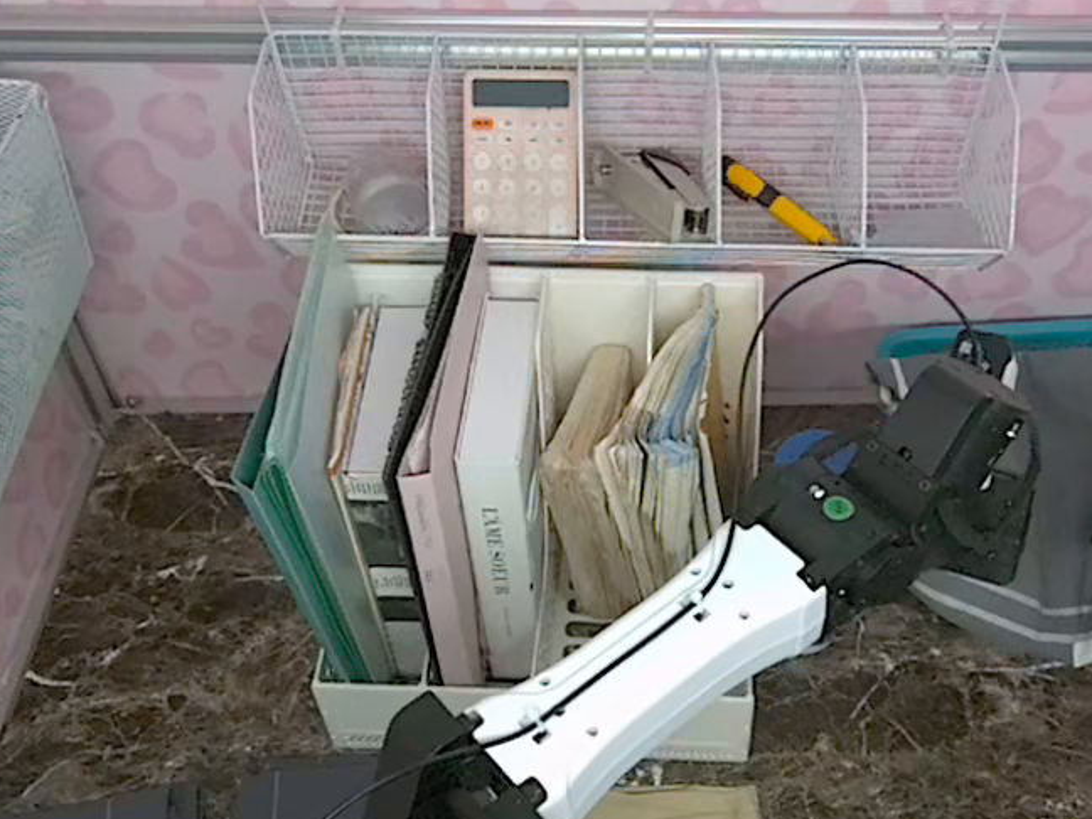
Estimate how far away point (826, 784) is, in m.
0.972
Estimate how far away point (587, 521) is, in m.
0.964
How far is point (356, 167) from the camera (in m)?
0.986
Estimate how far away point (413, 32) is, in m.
0.948
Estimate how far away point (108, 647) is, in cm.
106.3
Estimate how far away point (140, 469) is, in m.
1.190
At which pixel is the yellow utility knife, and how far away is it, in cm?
(789, 211), 99.7 cm
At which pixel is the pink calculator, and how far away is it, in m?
(523, 172), 0.966 m
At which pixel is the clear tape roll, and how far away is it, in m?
(395, 208), 1.000 m
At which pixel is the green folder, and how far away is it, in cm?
(283, 481), 77.1 cm
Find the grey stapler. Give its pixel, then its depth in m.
(649, 179), 1.009 m
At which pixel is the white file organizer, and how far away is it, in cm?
(541, 447), 93.3 cm
